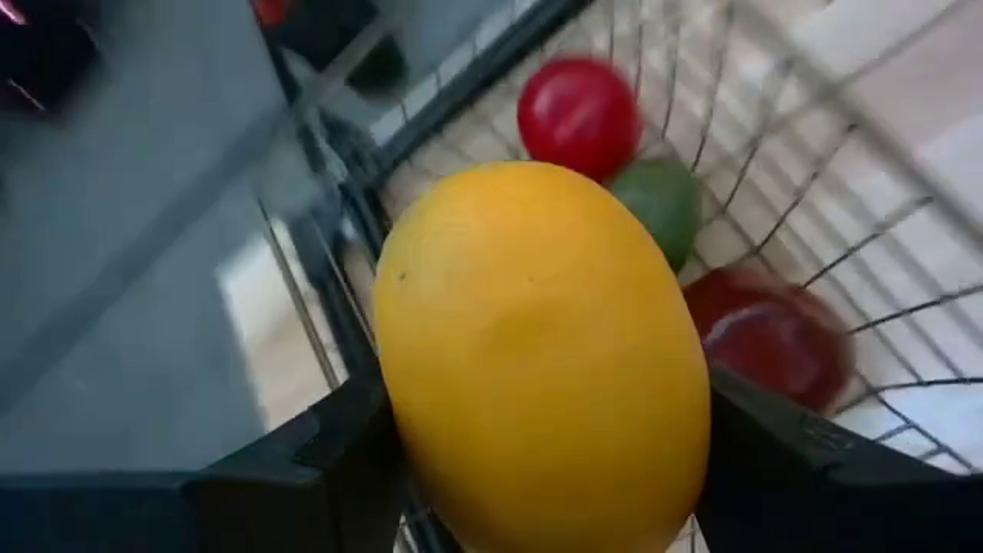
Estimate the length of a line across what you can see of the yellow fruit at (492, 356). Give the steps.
Real size ~ 5.3 cm
Edge pixels: (378, 356), (704, 356)
Apparent size = 704 - 378 = 326 px
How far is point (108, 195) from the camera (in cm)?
219.6
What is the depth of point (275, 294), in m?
0.433
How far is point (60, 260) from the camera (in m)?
2.339
